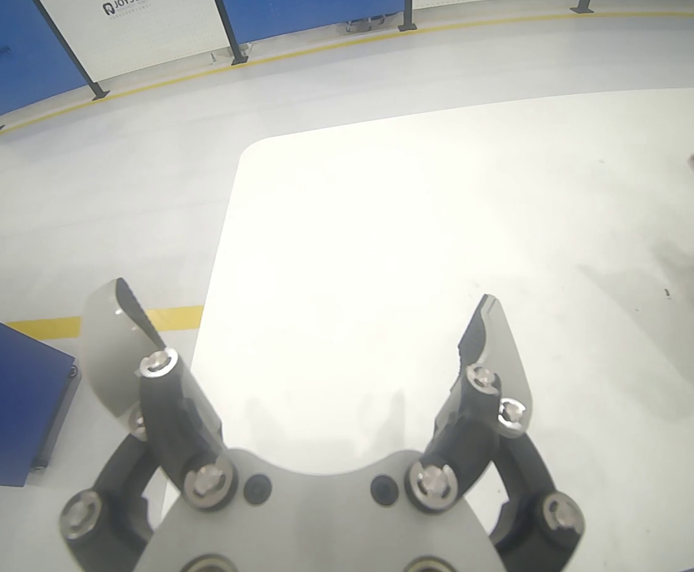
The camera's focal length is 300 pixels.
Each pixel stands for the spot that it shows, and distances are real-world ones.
> Between pixel [231, 137] and pixel [650, 347], what's the distance? Tell me briefly.
They're about 216.9 cm apart.
> If I'm looking through this camera, how far away is pixel [342, 240]? Tell me briefly.
That's 37.3 cm.
> does pixel [231, 137] exceed 100 cm in distance from the camera
Yes or no?
yes
